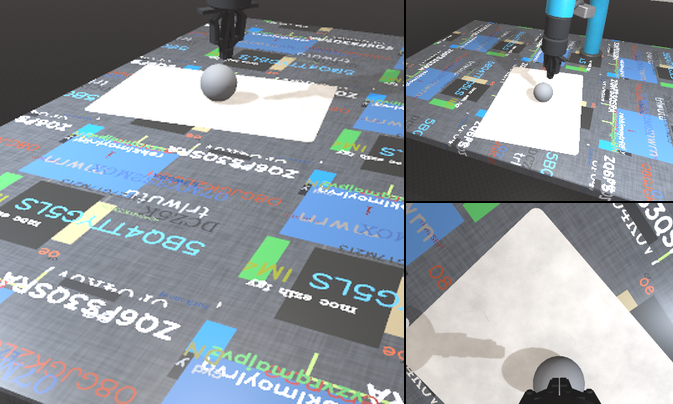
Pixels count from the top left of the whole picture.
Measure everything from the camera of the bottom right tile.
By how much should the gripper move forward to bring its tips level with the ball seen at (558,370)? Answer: approx. 1.0 in
